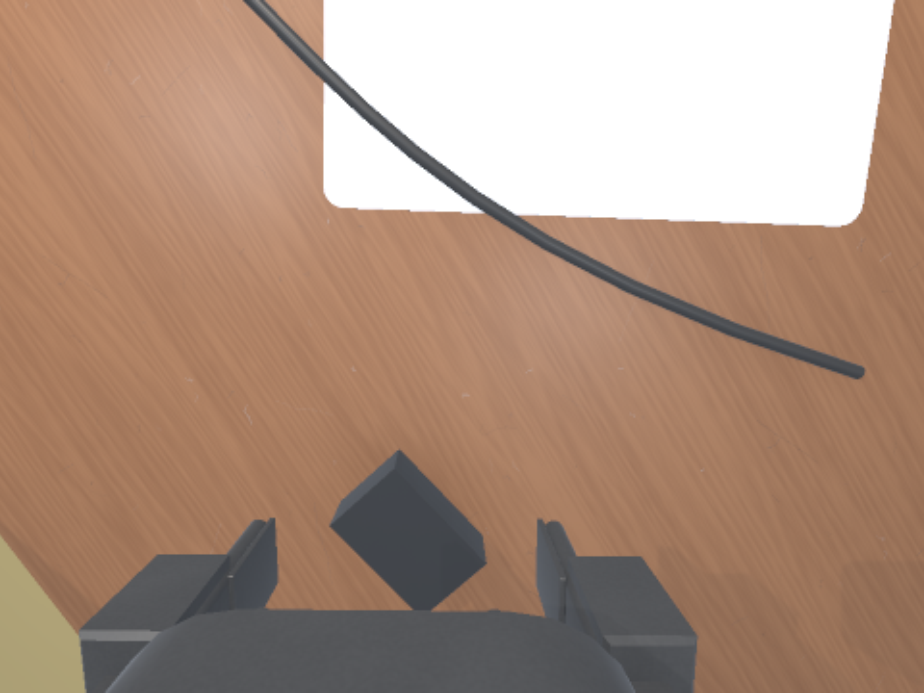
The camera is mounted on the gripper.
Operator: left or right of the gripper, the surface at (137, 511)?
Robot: left
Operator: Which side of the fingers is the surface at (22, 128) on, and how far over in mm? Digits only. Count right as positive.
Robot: -172
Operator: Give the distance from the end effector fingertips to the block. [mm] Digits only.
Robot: 88
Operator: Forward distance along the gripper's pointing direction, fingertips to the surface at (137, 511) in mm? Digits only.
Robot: 103
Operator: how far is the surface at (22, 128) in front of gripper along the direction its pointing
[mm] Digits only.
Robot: 103
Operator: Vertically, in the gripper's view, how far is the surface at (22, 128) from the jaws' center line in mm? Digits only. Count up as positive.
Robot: 131
